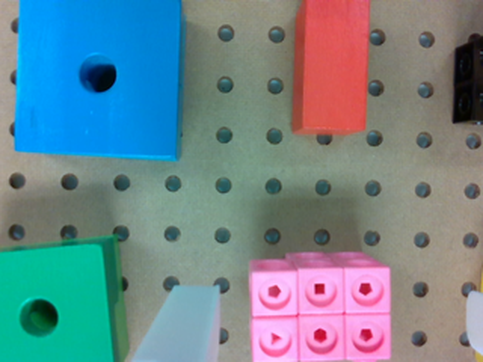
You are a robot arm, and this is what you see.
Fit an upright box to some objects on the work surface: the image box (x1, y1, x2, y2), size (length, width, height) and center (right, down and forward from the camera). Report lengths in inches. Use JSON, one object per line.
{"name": "pink cube block", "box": [331, 253, 391, 314], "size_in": [0.8, 0.8, 1.6], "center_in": [2.1, 1.8, 8.5]}

